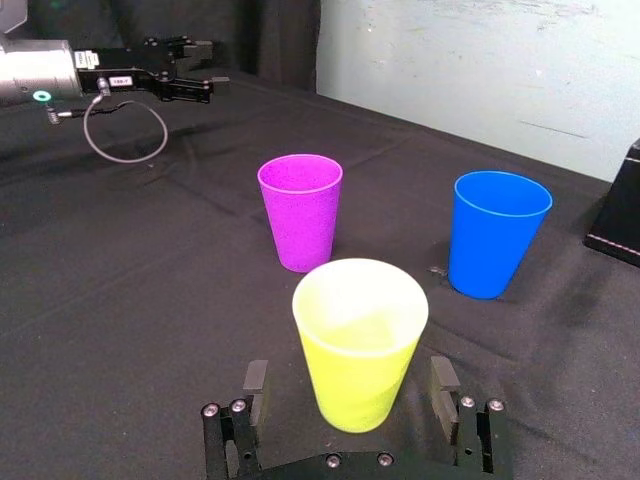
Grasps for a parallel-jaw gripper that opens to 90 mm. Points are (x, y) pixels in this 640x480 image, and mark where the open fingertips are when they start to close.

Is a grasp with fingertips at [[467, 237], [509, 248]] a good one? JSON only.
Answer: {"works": false, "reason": "too_narrow"}

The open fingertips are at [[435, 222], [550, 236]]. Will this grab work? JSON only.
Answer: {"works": true}

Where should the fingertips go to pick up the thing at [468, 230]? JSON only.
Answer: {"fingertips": [[434, 213], [554, 242]]}

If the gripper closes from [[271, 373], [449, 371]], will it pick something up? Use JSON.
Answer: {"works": true}

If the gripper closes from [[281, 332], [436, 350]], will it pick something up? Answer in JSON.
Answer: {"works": true}

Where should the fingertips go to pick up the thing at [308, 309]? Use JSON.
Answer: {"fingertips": [[275, 334], [441, 349]]}

